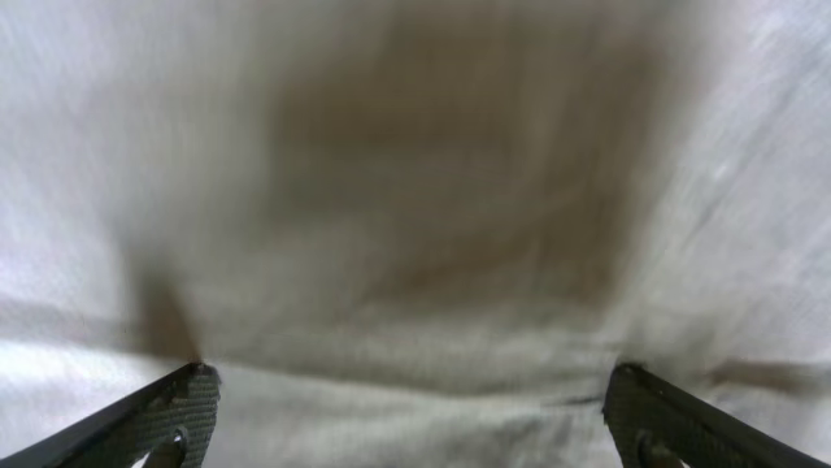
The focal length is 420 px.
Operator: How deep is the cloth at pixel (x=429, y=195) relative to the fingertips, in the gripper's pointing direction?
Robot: 0.007 metres
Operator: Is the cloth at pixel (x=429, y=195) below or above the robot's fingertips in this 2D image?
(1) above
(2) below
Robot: (1) above
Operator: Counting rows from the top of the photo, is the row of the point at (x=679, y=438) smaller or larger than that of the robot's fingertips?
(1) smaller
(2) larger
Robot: (2) larger
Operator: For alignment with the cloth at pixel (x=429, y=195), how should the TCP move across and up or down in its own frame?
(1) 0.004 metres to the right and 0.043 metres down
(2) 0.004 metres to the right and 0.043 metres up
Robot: (2) 0.004 metres to the right and 0.043 metres up
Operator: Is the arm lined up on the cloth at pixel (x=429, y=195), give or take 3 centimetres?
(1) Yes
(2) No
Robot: (2) No
